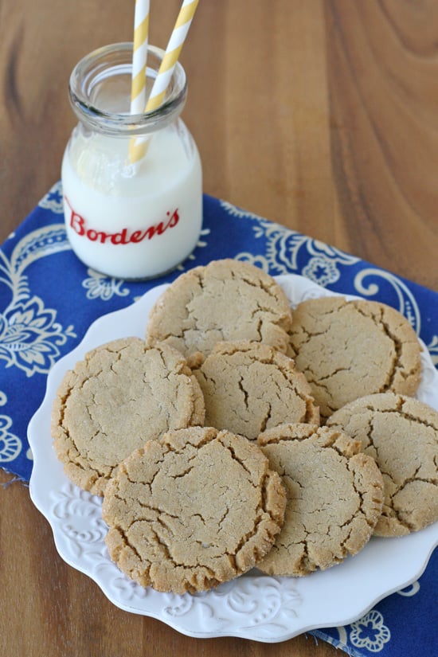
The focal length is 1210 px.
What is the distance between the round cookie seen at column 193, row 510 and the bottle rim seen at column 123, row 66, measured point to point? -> 22.2 centimetres
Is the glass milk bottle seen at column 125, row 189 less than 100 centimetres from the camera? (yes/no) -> Yes
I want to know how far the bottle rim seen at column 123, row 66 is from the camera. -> 57.6 centimetres
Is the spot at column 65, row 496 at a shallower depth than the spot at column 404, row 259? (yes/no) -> Yes
